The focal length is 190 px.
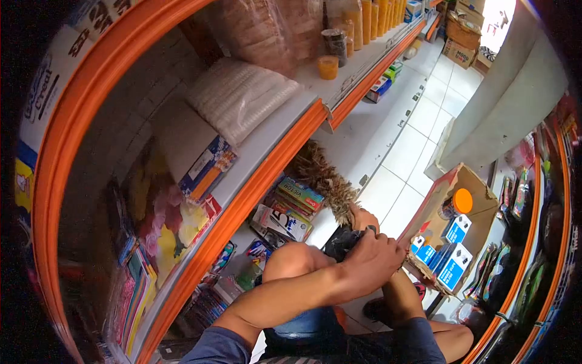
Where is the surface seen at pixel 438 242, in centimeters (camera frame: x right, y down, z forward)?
(60.7, 26.2, 62.8)

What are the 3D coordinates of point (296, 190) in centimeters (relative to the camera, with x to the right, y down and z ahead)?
(-1.6, 2.1, 60.9)

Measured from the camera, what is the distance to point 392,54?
1.276ft

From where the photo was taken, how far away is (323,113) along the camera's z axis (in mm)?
295

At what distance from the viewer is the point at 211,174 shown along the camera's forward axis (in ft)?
0.758

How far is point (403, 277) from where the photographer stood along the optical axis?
34.1cm

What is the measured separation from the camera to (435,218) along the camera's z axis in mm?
633

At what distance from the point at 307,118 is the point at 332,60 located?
0.626 ft

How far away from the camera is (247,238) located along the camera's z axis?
638 millimetres

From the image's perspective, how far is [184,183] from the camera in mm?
226

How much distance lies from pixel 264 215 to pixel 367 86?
48.3cm

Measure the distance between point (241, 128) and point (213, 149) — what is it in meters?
0.048

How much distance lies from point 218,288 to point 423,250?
0.781 metres

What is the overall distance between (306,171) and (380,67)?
410 mm

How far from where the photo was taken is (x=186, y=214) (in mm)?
243

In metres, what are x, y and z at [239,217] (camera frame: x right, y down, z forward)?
(-0.090, 0.050, 0.259)

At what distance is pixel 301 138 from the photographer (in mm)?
282
